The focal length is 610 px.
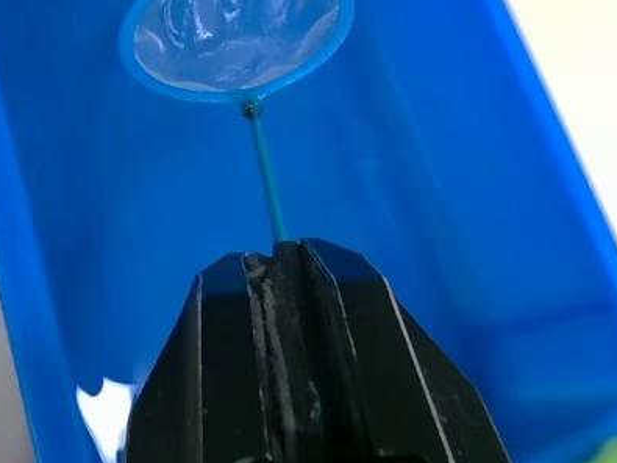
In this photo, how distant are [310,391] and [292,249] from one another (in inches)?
1.07

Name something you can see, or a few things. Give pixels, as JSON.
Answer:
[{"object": "net", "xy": [233, 22]}]

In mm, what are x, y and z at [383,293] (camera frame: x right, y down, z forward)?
(9, 7, 73)

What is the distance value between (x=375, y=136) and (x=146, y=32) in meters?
0.107

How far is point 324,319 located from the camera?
0.071 m

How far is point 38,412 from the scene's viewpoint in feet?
0.408

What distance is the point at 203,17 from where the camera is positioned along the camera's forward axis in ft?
0.632

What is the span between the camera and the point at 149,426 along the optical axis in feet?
0.190

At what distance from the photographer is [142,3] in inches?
7.64

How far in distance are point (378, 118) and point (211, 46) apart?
0.294 ft

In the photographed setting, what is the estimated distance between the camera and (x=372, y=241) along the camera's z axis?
0.249 metres

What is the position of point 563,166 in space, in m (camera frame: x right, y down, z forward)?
(0.084, -0.022, 0.217)

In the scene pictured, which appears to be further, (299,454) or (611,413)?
(611,413)

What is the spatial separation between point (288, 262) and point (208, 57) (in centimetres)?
12.4

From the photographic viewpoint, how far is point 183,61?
190 millimetres

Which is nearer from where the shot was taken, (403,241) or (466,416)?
(466,416)

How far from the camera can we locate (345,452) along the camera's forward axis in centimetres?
6.0
